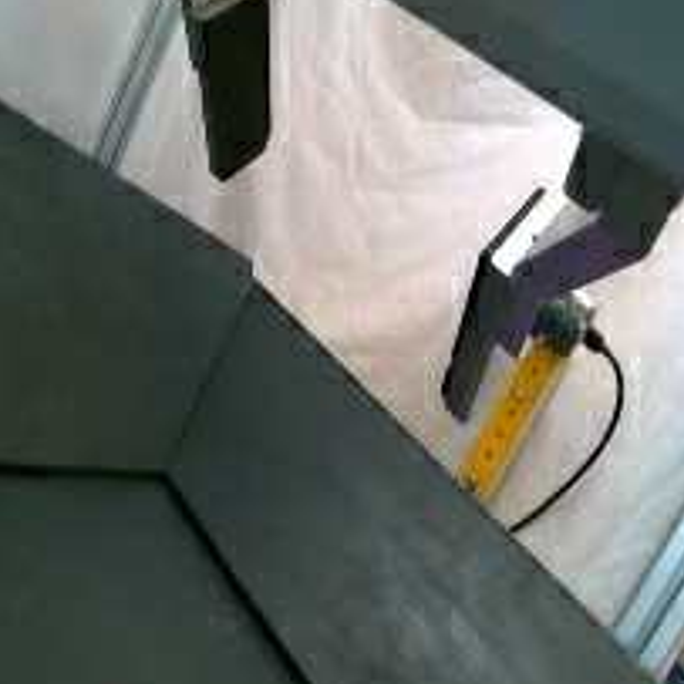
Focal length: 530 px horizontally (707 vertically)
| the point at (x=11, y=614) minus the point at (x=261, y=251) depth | -0.484 m. |
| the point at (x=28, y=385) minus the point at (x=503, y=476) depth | -0.188 m. |
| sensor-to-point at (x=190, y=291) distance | 0.540 m. |
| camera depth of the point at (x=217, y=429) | 0.515 m. |
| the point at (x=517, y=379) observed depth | 0.549 m. |
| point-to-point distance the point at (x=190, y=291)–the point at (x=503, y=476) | 0.358 m. |
